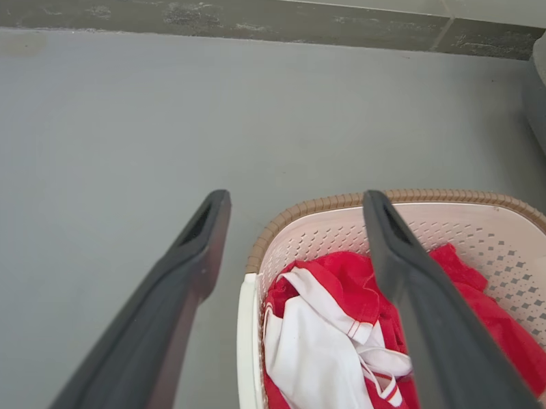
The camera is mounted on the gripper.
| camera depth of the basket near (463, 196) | 28.5cm |
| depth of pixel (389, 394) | 27.7cm |
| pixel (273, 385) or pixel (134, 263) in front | pixel (273, 385) |
